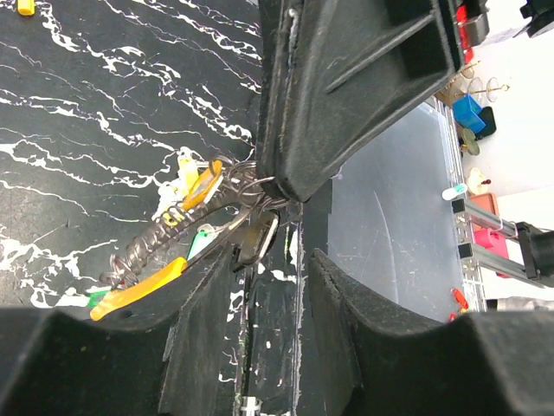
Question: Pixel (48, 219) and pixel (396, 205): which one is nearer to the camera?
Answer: pixel (48, 219)

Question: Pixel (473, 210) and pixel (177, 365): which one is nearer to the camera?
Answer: pixel (177, 365)

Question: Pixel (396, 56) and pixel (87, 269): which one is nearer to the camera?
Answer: pixel (396, 56)

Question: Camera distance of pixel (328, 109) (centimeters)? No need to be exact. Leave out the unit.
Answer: 11

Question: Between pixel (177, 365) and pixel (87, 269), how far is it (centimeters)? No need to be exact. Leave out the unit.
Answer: 31

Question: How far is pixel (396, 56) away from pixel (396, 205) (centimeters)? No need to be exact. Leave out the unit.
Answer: 57

